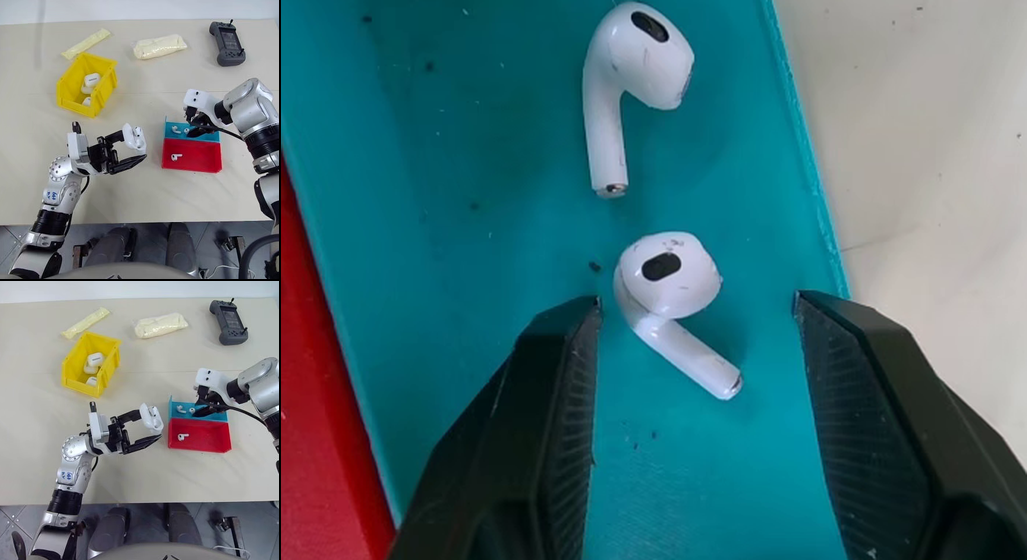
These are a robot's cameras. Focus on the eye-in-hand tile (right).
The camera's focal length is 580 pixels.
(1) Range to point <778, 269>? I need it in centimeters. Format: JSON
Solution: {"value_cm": 11.9}
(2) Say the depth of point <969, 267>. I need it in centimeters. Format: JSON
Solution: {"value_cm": 12.6}
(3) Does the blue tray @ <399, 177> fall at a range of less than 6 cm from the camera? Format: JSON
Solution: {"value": false}
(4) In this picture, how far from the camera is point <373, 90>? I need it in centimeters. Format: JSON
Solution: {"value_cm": 11.6}
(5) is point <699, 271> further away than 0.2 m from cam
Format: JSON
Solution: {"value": false}
